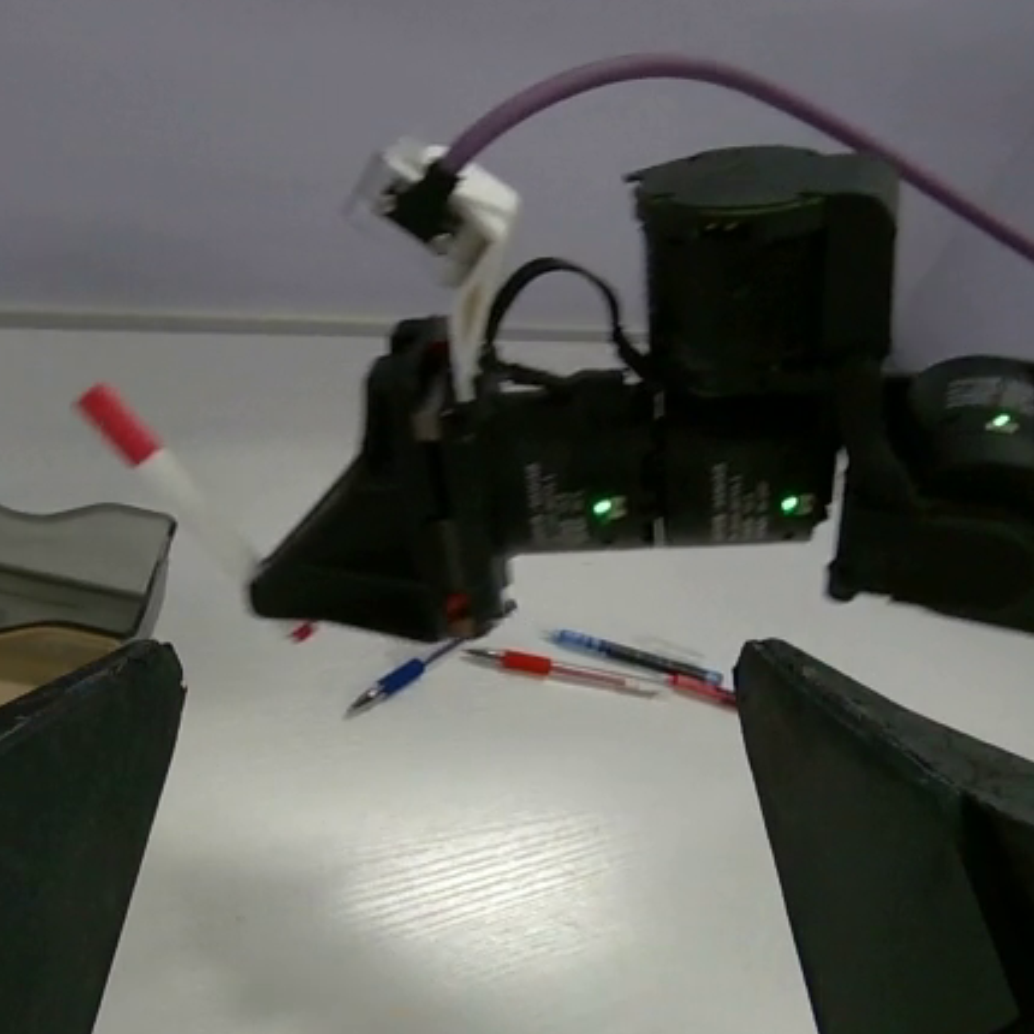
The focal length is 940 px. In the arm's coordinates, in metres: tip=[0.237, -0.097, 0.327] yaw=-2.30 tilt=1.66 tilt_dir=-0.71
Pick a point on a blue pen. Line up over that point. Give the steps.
Blue pen: pixel (407, 672)
Going straight down, the gripper lands: below the picture
Offset right in the picture: about 0.048 m
Offset up in the picture: about 0.231 m
Picture right, in the arm's axes = (cos(yaw), sin(yaw)) = (cos(-2.30), sin(-2.30)) = (-0.666, -0.746)
Picture up, in the arm's axes = (-sin(yaw), cos(yaw)) = (0.746, -0.666)
Move = offset right * picture right + offset up * picture up = 0.048 * (-0.666, -0.746) + 0.231 * (0.746, -0.666) = (0.140, -0.190) m
Target = tip + move = (0.237, -0.097) + (0.140, -0.190) = (0.377, -0.287) m
Length of the move = sqrt(0.140^2 + (-0.190)^2) = 0.236 m
Lined up before moving (within 0.02 m)? 0.236 >= 0.02, so no
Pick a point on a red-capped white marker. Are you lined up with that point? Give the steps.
Red-capped white marker: pixel (104, 407)
Going straight down, the gripper lands: below the picture
Offset right in the picture: about -0.099 m
Offset up in the picture: about 0.171 m
Picture right, in the arm's axes = (cos(yaw), sin(yaw)) = (cos(-2.30), sin(-2.30)) = (-0.666, -0.746)
Picture up, in the arm's axes = (-sin(yaw), cos(yaw)) = (0.746, -0.666)
Move = offset right * picture right + offset up * picture up = -0.099 * (-0.666, -0.746) + 0.171 * (0.746, -0.666) = (0.194, -0.040) m
Target = tip + move = (0.237, -0.097) + (0.194, -0.040) = (0.431, -0.137) m
Length of the move = sqrt(0.194^2 + (-0.040)^2) = 0.198 m
Lined up (within 0.02 m)? 0.198 >= 0.02, so no
